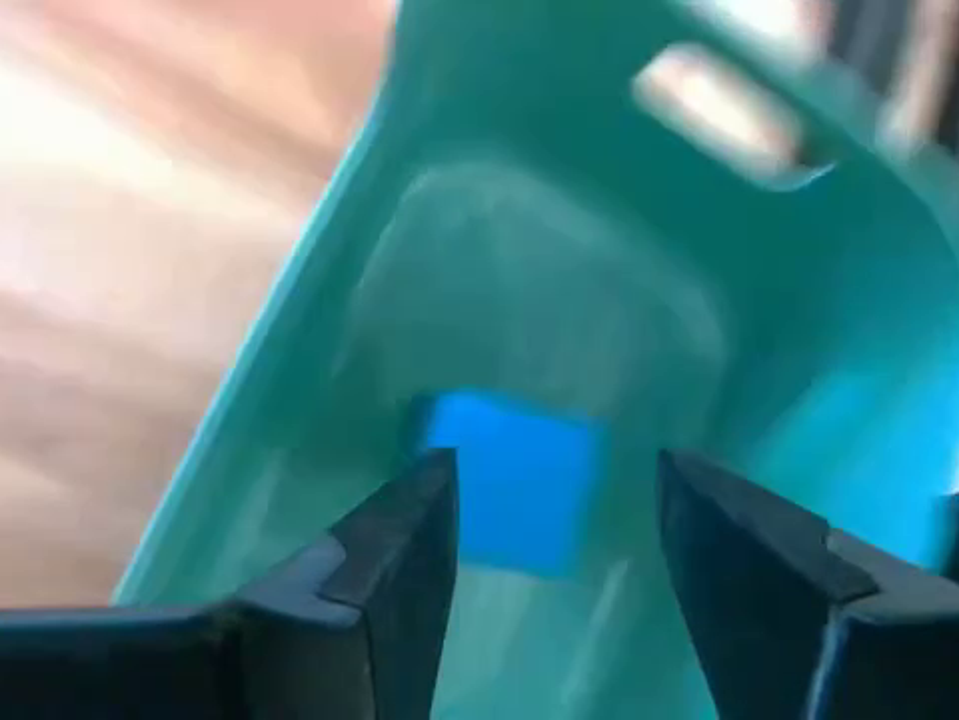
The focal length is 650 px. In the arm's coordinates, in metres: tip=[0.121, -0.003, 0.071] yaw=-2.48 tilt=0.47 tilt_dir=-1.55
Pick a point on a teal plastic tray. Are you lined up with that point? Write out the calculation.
Teal plastic tray: pixel (852, 433)
Where the gripper would land: (486, 439)
Gap right in the picture ~ 0.098 m
Gap up in the picture ~ 0.001 m
Picture right, in the arm's axes = (cos(yaw), sin(yaw)) = (cos(-2.48), sin(-2.48)) = (-0.789, -0.614)
Picture up, in the arm's axes = (-sin(yaw), cos(yaw)) = (0.614, -0.789)
Move = gap right * picture right + gap up * picture up = 0.098 * (-0.789, -0.614) + 0.001 * (0.614, -0.789) = (-0.077, -0.061) m
New position = tip + move = (0.121, -0.003) + (-0.077, -0.061) = (0.044, -0.064) m
Distance to move = sqrt((-0.077)**2 + (-0.061)**2) = 0.098 m
Lined up (within 0.02 m)? 0.098 >= 0.02, so no
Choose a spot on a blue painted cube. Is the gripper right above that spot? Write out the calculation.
Blue painted cube: pixel (508, 481)
Where the gripper would land: (486, 439)
Gap right in the picture ~ 0.005 m
Gap up in the picture ~ -0.009 m
Picture right, in the arm's axes = (cos(yaw), sin(yaw)) = (cos(-2.48), sin(-2.48)) = (-0.789, -0.614)
Picture up, in the arm's axes = (-sin(yaw), cos(yaw)) = (0.614, -0.789)
Move = gap right * picture right + gap up * picture up = 0.005 * (-0.789, -0.614) + (-0.009) * (0.614, -0.789) = (-0.009, 0.004) m
New position = tip + move = (0.121, -0.003) + (-0.009, 0.004) = (0.112, 0.001) m
Distance to move = sqrt((-0.009)**2 + 0.004**2) = 0.010 m
Lined up (within 0.02 m)? 0.010 < 0.02, so yes
